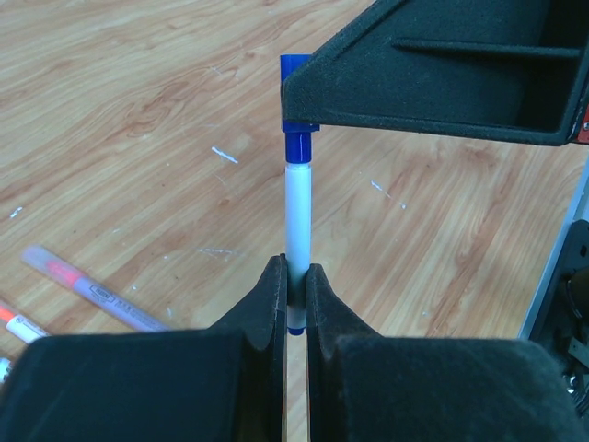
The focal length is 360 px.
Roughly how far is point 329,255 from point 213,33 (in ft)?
0.88

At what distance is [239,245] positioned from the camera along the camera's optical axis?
280mm

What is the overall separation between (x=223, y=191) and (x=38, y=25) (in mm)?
235

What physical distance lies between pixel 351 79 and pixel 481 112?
0.04m

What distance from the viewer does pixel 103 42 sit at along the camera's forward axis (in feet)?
1.10

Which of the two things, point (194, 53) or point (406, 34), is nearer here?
point (406, 34)

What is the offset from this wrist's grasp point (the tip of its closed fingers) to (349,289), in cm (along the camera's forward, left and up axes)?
(13.8, -4.0, -3.4)

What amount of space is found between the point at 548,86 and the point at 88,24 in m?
0.39

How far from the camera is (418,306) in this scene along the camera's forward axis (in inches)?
11.68

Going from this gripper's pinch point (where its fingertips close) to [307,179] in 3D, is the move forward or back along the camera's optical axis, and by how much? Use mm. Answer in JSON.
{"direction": "back", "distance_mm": 25}

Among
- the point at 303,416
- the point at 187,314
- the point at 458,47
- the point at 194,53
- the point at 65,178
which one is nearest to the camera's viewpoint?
the point at 303,416

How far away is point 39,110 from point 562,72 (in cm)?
34.3

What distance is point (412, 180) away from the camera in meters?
0.36

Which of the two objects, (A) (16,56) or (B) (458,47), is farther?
(A) (16,56)

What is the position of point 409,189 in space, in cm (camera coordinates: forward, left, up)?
(35.2, -10.7, 3.4)

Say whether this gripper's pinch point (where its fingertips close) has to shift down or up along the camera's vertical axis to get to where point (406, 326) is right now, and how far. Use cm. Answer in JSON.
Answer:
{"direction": "down", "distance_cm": 6.3}

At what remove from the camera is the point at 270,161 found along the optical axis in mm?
323

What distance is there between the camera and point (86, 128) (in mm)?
290

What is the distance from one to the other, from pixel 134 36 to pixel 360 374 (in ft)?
1.34

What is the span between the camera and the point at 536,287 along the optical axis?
0.34 metres

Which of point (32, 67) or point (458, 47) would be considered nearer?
point (458, 47)

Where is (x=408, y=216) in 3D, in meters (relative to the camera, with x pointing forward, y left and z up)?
(0.336, -0.101, 0.007)

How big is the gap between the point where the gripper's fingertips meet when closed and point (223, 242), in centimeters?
14.1

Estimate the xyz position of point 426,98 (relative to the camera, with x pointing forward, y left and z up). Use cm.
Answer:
(10.6, -3.7, 3.7)

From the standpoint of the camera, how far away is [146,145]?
0.30 m

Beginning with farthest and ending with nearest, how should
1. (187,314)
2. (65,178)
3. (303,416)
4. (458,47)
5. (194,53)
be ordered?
(194,53)
(65,178)
(187,314)
(458,47)
(303,416)

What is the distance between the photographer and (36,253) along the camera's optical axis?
0.23 metres
